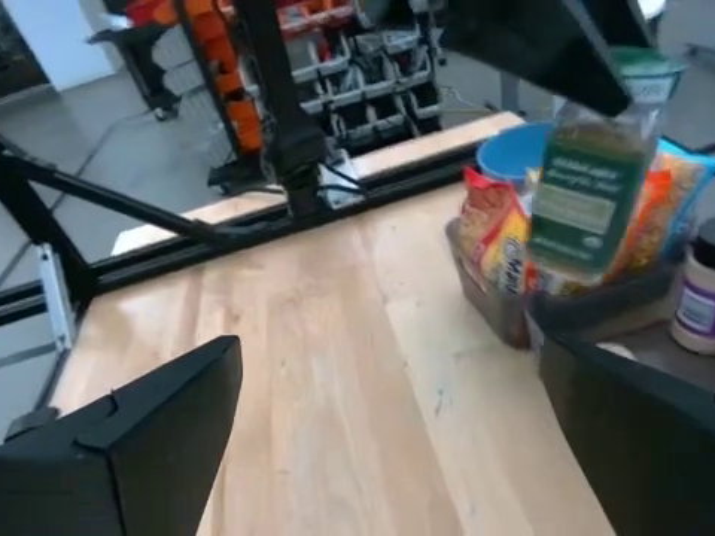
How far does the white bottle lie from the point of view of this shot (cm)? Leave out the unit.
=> 35.9
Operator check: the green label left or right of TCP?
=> right
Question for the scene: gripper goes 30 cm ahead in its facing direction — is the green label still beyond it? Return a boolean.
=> False
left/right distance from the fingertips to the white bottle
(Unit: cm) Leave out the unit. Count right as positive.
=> 26.9
